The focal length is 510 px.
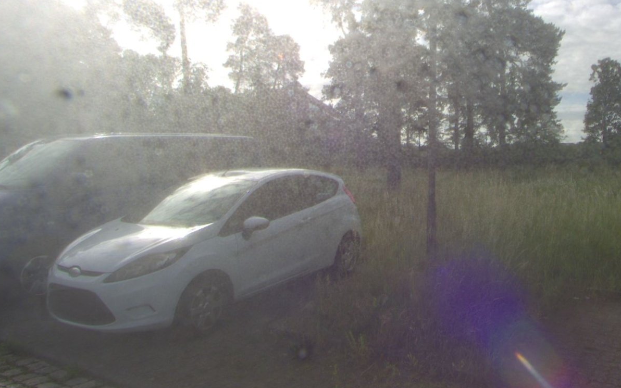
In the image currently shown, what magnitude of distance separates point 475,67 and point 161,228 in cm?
5325

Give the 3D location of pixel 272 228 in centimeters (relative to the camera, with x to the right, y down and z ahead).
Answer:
(-39, 36, 566)

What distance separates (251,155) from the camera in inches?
349

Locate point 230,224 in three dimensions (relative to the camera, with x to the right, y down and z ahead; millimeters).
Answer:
(-772, 286, 5246)

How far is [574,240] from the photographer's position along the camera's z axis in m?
6.58

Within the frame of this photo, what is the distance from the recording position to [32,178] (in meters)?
6.52

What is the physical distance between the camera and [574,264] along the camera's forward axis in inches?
255

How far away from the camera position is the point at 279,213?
20.9 ft

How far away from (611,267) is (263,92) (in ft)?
217

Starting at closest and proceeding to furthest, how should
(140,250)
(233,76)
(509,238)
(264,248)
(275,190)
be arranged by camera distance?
(140,250)
(509,238)
(264,248)
(275,190)
(233,76)

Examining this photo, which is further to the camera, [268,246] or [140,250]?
[268,246]

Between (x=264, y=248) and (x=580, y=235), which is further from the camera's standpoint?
(x=580, y=235)

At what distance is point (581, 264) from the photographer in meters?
6.24

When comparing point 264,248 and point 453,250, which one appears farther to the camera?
point 264,248

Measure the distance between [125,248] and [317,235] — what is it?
2234mm

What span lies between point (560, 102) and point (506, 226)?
4534 cm

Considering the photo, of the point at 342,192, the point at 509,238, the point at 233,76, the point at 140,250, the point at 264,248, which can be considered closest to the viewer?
the point at 140,250

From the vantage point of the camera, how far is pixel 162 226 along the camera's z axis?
17.2 ft

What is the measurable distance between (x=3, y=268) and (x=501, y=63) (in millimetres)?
45830

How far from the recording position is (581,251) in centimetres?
646

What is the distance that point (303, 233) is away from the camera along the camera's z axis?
19.8 ft

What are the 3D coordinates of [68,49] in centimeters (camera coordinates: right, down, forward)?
(-1325, -773, 3006)

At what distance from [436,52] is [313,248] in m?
2.64
